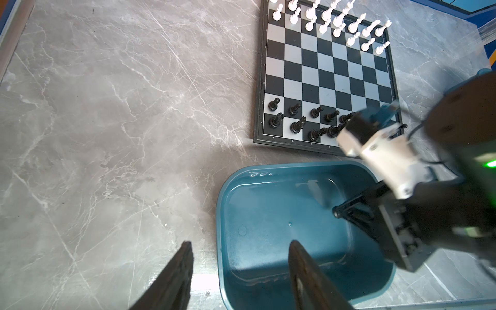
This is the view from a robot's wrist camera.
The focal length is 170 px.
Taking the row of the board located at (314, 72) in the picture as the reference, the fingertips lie below it.
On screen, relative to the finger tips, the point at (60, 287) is lower.
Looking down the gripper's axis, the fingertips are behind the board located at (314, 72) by 0.302 m.
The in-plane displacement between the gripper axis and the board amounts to 0.145 m to the right and 0.065 m up.
